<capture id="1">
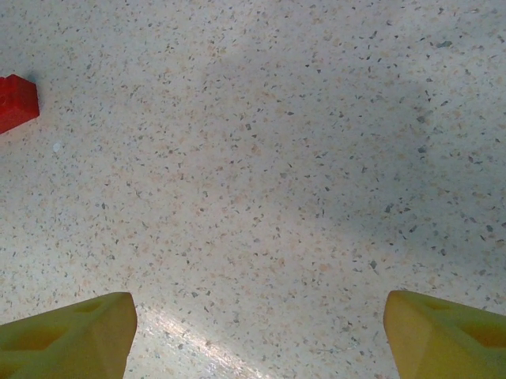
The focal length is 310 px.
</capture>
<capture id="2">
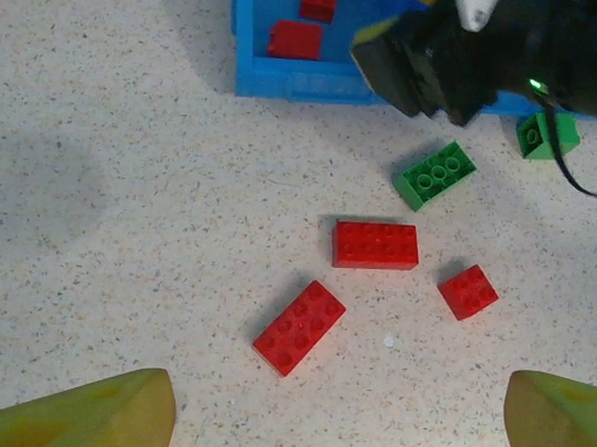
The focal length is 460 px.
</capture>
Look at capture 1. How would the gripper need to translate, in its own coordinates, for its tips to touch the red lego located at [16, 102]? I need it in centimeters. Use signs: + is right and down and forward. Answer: -19.5, -2.8, 18.6
